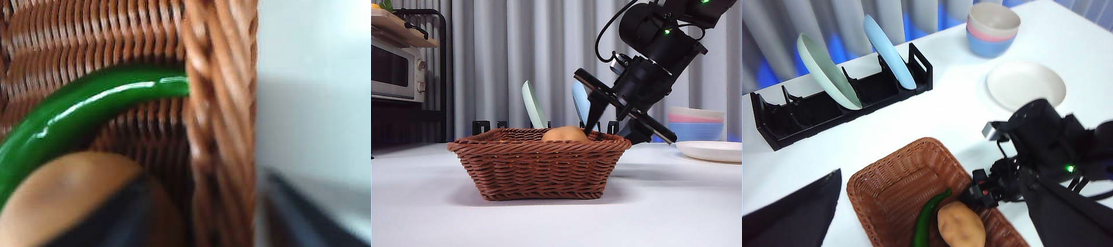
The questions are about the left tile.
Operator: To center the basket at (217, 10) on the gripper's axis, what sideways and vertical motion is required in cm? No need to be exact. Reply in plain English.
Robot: About 0 cm right and 5 cm up.
